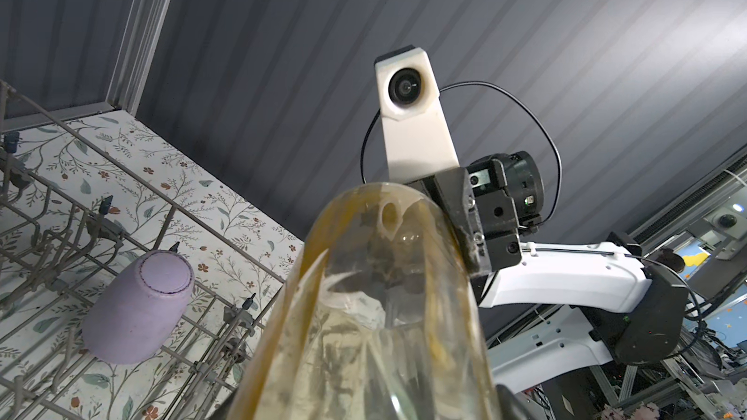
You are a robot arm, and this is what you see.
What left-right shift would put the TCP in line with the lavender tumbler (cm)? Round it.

21 cm to the left.

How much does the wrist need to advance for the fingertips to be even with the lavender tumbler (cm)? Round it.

16 cm.

